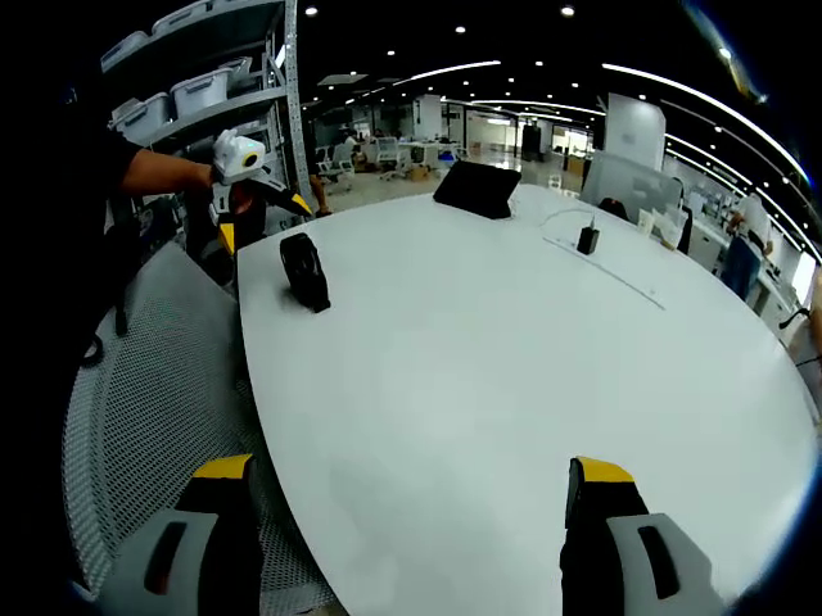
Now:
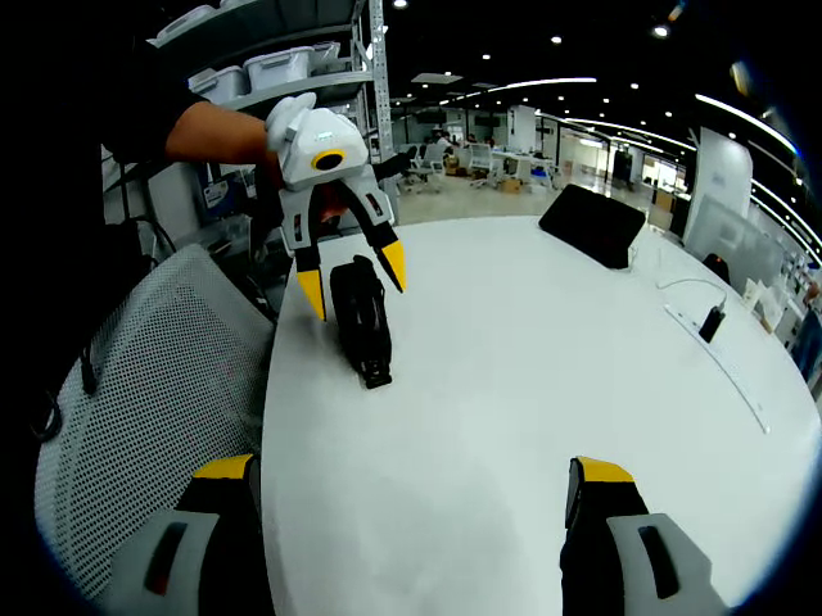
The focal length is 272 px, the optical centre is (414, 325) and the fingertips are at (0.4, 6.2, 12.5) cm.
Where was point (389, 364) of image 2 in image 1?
[327, 297]
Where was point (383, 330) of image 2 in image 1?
[320, 274]
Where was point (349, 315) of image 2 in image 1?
[298, 262]
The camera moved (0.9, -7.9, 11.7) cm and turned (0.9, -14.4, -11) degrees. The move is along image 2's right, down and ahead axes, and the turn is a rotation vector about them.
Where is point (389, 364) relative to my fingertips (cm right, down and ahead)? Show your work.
In image 1: (327, 297)
Lens distortion: small
Corrected for the turn = (327, 297) rotated by (-0.9, 14.4, 11) degrees = (404, 293)
Parallax in y = 293 − 364 = -71 px
Pixels from centre = 293 − 325 = -32 px
Depth = (focal length × move down − pixels from centre × move ahead) / parallax = (272 × (-7.9) − (-32) × 11.7) / (-71) = (-2148.8 − (-374.4)) / (-71) = -1774.4 / (-71) = 25.0 cm
Right of the camera = (x − centre x) × depth / focal length = (389 − 414) × 25.0 / 272 = -2.3 cm
Down from the camera = (y − centre y) × depth / focal length = (364 − 325) × 25.0 / 272 = 3.6 cm
Offset = (right, down, depth) − fingertips = (-2.3, 3.6, 25.0) − (0.4, 6.2, 12.5) = (-2.7, -2.6, 12.5) cm
Between the fingers? no
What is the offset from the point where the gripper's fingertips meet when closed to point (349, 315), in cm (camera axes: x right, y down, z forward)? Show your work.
In image 1: (298, 262)
Lens distortion: too large to triangulate
Estimated depth ≈ 23.7 cm
Right of the camera = (x − centre x) × depth / focal length = (349 − 414) × 23.7 / 272 = -5.7 cm
Down from the camera = (y − centre y) × depth / focal length = (315 − 325) × 23.7 / 272 = -0.9 cm
Offset = (right, down, depth) − fingertips = (-5.7, -0.9, 23.7) − (0.4, 6.2, 12.5) = (-6.1, -7.1, 11.2) cm
Between the fingers? no
